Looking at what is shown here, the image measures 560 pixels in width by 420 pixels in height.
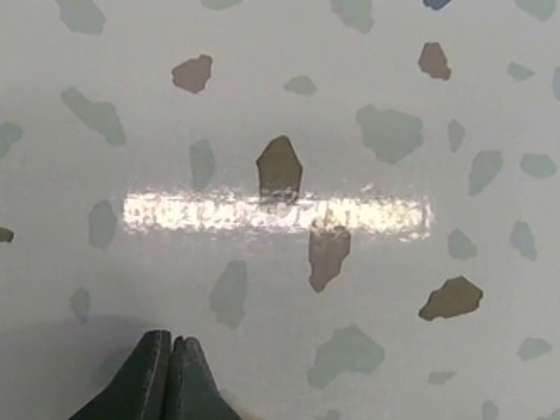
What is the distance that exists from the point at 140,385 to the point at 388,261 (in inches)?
3.73

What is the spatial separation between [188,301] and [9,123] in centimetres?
6.1

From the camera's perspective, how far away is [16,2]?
0.152 m

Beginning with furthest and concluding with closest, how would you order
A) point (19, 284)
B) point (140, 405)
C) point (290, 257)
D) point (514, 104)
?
point (514, 104)
point (290, 257)
point (19, 284)
point (140, 405)

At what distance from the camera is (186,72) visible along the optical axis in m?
0.165

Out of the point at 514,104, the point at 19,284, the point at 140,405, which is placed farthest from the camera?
the point at 514,104

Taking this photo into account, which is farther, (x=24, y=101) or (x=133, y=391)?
(x=24, y=101)

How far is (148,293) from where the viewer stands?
163 millimetres

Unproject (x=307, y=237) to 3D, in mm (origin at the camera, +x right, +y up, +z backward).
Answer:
(7, -7, -176)

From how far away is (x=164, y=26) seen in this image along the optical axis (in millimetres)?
163

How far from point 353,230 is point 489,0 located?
7.5 centimetres

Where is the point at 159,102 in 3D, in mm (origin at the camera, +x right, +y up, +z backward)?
(-30, 26, -163)

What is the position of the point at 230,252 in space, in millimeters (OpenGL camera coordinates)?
(-13, -11, -169)

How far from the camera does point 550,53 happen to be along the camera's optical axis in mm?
198

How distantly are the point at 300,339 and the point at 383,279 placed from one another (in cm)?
2.8

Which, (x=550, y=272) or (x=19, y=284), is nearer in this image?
(x=19, y=284)

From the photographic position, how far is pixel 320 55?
0.578 ft

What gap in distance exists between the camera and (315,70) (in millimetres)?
176

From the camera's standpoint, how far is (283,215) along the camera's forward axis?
6.83 inches

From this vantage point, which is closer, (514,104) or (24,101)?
(24,101)

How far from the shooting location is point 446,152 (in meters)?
0.188

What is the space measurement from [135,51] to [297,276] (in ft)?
0.230

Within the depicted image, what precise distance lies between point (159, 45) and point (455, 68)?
8.1 centimetres
